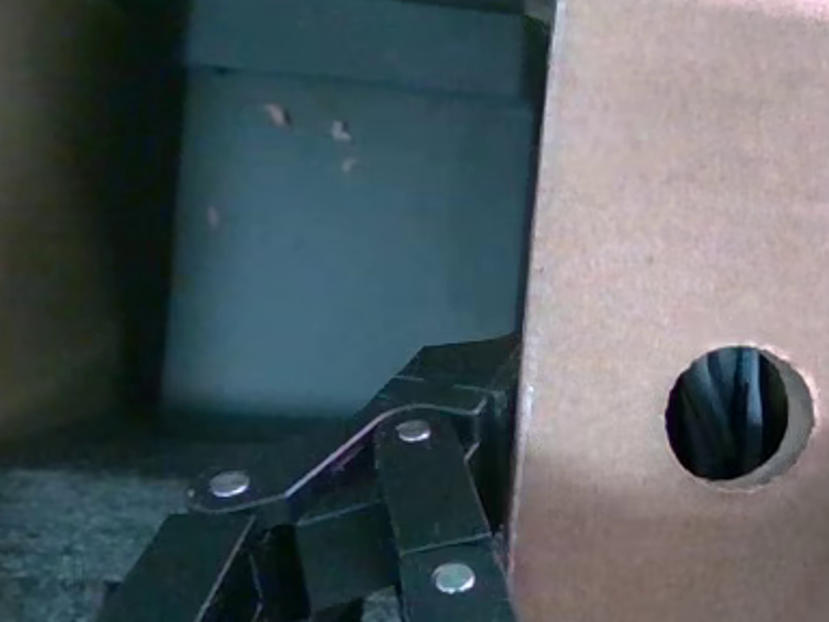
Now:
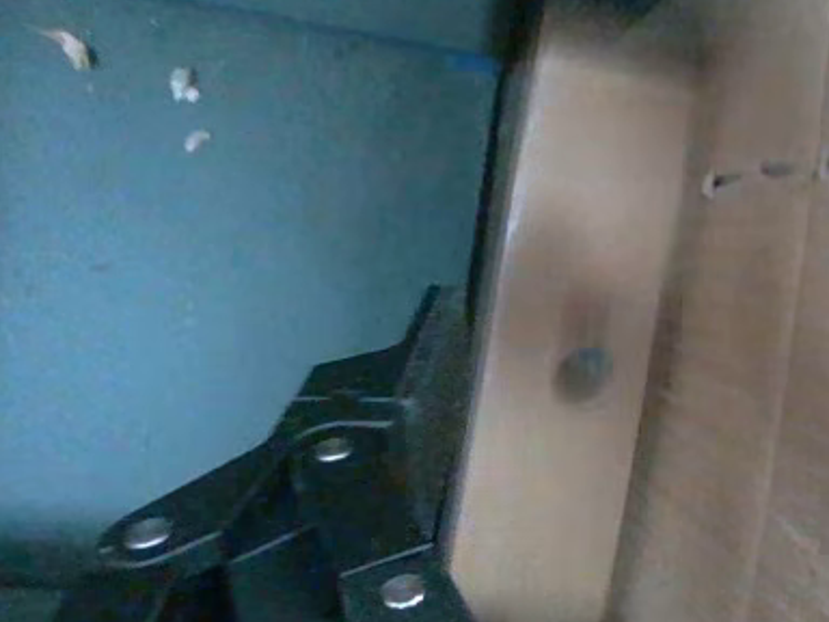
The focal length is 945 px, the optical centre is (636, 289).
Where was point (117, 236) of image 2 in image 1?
[306, 226]
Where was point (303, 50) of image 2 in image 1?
[410, 104]
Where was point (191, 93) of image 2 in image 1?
[344, 136]
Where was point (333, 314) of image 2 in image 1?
[437, 269]
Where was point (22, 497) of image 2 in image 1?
[259, 388]
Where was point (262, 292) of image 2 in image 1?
[393, 257]
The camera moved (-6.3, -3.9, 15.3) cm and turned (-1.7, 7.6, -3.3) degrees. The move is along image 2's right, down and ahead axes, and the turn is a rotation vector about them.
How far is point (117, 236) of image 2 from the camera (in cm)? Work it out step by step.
Match in image 1: (306, 226)
Lens distortion: small
With the camera's turn undone = (306, 226) rotated by (1.7, -7.6, 3.3) degrees = (162, 169)
Disparity in y = 169 − 236 = -67 px
Pixels from centre = 169 − 289 = -120 px
Depth = (focal length × move down − pixels from centre × move ahead) / disparity = (945 × (-3.9) − (-120) × 15.3) / (-67) = (-3685.5 − (-1836)) / (-67) = -1849.5 / (-67) = 27.6 cm
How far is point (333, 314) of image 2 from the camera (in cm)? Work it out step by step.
Match in image 1: (437, 269)
Lens distortion: small
With the camera's turn undone = (437, 269) rotated by (1.7, -7.6, 3.3) degrees = (304, 224)
Disparity in y = 224 − 314 = -90 px
Pixels from centre = 224 − 289 = -65 px
Depth = (focal length × move down − pixels from centre × move ahead) / disparity = (945 × (-3.9) − (-65) × 15.3) / (-90) = (-3685.5 − (-994.5)) / (-90) = -2691 / (-90) = 29.9 cm
